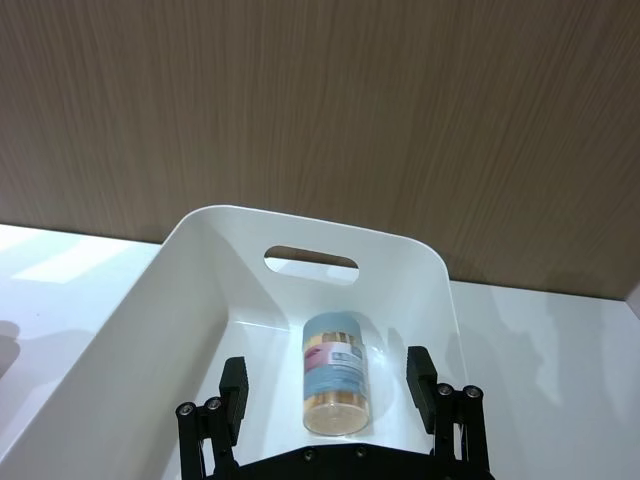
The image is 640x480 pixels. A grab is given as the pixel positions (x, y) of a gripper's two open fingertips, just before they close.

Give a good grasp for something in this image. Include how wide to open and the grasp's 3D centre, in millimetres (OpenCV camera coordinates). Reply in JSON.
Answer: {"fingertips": [[287, 375], [373, 378]], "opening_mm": 68, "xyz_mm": [10, 107, 308]}

